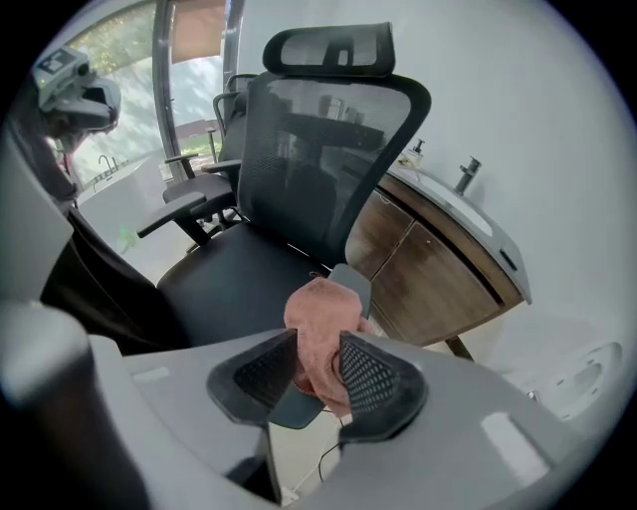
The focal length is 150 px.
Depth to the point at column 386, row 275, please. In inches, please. Roughly 23.4 in.
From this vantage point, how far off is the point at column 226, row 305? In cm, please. Roughly 37.6 cm.
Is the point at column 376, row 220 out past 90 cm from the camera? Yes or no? No.
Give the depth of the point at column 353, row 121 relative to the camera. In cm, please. Roughly 26.8 cm.
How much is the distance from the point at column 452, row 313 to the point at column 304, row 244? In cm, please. Roughly 54.3 cm.
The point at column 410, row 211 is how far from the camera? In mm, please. Roughly 424 mm.
